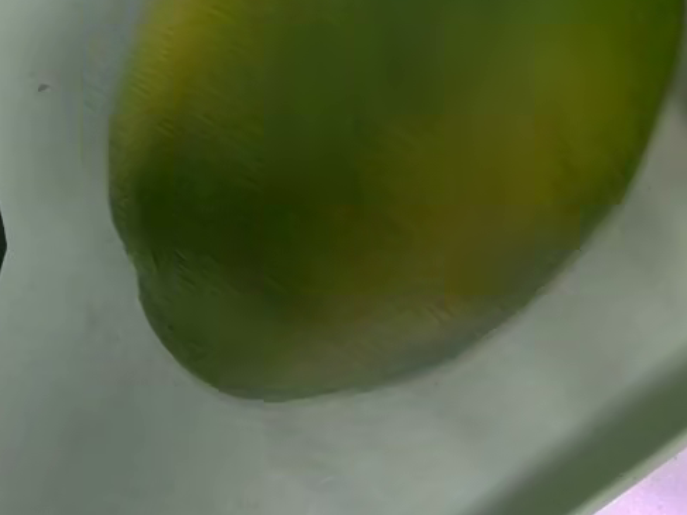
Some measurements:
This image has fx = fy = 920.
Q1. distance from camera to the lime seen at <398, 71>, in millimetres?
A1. 98

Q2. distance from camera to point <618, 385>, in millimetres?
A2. 167

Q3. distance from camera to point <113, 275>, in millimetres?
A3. 156

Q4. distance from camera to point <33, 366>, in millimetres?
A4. 159

